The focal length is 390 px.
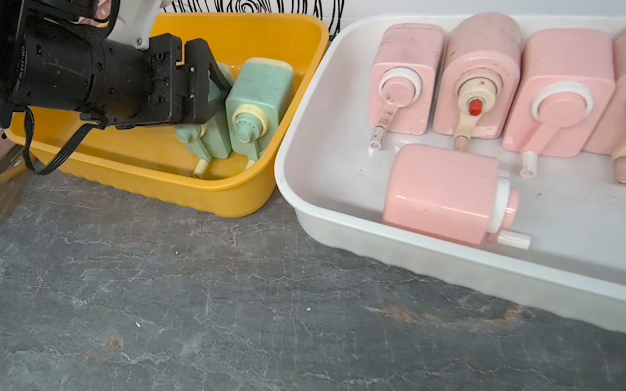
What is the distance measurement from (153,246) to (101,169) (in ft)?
0.300

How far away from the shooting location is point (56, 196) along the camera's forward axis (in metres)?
0.417

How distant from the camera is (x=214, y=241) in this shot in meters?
0.366

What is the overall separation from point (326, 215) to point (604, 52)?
0.239m

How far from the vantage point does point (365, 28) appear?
42.4 cm

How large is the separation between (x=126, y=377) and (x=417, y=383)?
0.728ft

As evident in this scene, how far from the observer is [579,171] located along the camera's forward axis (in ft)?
1.234

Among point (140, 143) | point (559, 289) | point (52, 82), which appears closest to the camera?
point (52, 82)

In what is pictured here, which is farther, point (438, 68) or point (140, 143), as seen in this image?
point (140, 143)

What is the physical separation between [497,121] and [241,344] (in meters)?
0.285

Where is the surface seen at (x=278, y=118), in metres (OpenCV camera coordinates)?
(-0.036, -0.068, 0.367)

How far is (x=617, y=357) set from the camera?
29.7cm

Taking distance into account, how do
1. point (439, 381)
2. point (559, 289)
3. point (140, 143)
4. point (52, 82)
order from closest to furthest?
point (52, 82) → point (559, 289) → point (439, 381) → point (140, 143)

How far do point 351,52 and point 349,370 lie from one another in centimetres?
29.0

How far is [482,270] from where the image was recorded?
279 millimetres

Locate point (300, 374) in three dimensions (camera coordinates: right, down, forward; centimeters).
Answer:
(-1.2, 12.4, 29.4)

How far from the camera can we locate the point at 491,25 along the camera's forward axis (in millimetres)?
361

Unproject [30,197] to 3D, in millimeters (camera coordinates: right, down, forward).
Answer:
(-352, 3, 418)

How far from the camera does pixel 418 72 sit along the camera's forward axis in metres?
0.363

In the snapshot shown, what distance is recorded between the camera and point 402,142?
0.413 m

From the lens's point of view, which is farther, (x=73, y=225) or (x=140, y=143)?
(x=140, y=143)

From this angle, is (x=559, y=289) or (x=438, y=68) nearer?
(x=559, y=289)

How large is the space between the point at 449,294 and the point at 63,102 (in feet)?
1.036
